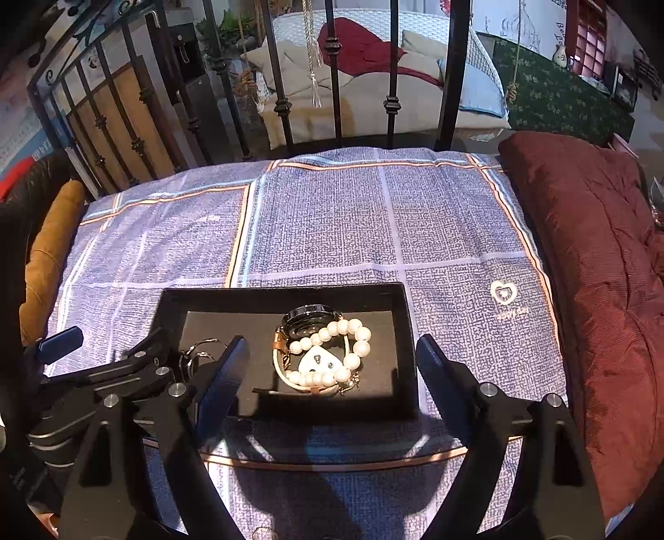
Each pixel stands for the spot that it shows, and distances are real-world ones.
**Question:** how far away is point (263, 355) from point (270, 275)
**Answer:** ~77 mm.

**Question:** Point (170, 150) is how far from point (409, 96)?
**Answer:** ~911 mm.

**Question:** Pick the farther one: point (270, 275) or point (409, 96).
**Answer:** Point (409, 96).

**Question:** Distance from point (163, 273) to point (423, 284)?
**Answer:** ~269 mm.

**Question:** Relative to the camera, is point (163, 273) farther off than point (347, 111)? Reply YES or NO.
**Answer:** NO.

